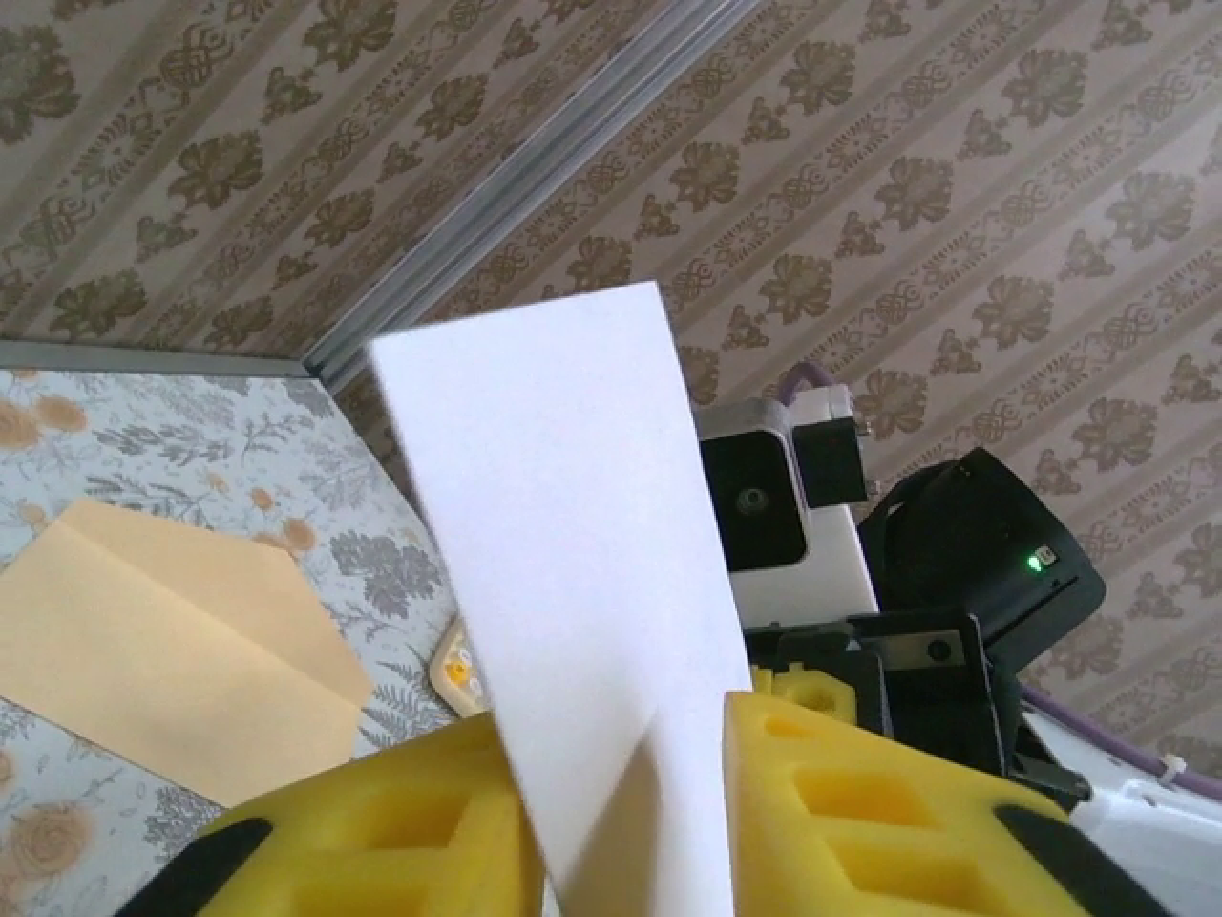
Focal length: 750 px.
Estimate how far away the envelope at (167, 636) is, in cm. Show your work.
Actual size ≈ 22.0 cm
Opposite edges: (13, 563), (358, 727)
Size in the image = √((358 - 13)² + (727 - 563)²) = 382 px
Depth = focal length · actual size / size in the image = 750 · 22.0 / 382 = 43.2 cm
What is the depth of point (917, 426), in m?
0.699
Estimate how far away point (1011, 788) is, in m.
0.067
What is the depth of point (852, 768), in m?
0.071
